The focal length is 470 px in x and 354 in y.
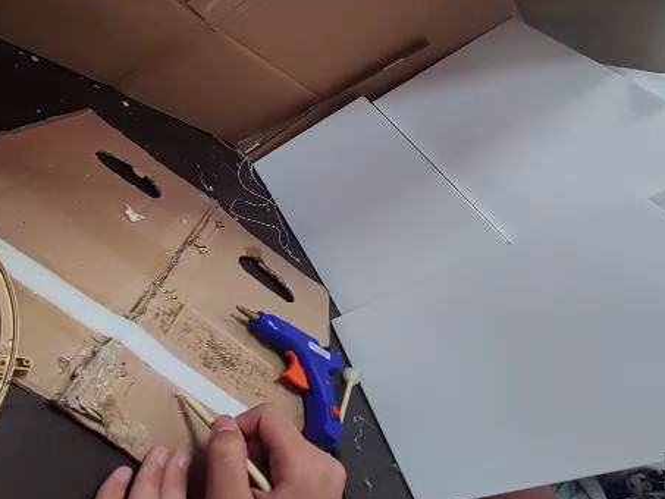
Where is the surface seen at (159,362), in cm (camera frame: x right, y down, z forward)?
(-11.9, 10.1, 32.2)

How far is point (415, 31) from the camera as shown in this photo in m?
0.589

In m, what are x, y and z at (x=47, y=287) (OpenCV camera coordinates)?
(-0.182, 0.033, 0.281)

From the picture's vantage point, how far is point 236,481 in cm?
27.1

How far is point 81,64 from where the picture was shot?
1.596 feet

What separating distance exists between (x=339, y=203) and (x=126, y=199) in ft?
1.051

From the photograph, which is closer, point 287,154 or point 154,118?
point 154,118

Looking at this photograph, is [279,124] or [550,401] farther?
[279,124]

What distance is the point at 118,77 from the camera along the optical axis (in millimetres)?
523

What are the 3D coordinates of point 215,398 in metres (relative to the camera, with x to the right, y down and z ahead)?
(-0.085, 0.136, 0.346)

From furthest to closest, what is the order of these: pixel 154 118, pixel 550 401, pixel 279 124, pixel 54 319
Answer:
pixel 279 124, pixel 154 118, pixel 550 401, pixel 54 319

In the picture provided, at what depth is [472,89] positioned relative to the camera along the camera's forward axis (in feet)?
2.028

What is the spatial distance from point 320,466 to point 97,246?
0.778 ft

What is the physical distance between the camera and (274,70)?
22.51 inches

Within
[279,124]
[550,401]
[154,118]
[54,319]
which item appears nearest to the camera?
[54,319]

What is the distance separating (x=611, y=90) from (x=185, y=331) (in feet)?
1.751

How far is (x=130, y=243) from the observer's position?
1.220 feet

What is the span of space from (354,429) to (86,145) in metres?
0.432

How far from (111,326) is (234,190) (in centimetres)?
35.1

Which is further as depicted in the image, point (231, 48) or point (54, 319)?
point (231, 48)

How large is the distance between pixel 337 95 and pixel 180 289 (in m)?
0.451

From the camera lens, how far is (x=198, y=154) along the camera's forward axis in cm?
60.9

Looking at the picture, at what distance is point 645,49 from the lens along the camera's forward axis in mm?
543
